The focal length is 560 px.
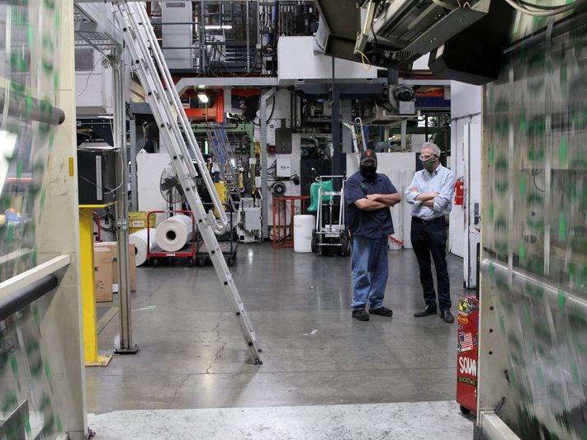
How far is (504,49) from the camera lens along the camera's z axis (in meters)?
2.36

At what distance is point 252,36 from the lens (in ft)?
41.5

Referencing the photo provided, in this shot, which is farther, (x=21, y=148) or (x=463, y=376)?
(x=463, y=376)

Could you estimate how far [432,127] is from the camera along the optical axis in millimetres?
15767

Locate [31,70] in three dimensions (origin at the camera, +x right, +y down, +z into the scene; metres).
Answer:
(-1.01, -0.57, 2.14)

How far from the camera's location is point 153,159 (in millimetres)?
10783

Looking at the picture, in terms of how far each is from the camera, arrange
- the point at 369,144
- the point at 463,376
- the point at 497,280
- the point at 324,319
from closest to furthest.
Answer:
1. the point at 497,280
2. the point at 463,376
3. the point at 324,319
4. the point at 369,144

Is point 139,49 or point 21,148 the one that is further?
point 139,49

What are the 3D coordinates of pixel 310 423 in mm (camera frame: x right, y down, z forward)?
(97, 1143, 3138)

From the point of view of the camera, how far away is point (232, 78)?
446 inches

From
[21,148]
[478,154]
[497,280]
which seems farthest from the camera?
[478,154]

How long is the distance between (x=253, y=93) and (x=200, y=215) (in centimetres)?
878

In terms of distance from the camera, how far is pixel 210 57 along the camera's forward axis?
1240cm

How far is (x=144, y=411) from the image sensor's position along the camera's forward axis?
3.30 meters

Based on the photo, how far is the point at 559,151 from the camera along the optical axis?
76.3 inches

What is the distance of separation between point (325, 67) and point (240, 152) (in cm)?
547

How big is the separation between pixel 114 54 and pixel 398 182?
21.6ft

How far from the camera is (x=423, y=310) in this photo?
18.5 ft

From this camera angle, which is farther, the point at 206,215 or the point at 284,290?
the point at 284,290

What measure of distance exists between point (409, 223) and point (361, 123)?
2032mm

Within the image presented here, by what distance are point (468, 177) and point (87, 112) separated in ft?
20.3

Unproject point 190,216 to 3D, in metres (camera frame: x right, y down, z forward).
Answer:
(-1.79, -0.06, 9.70)

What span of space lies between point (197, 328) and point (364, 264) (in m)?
1.70
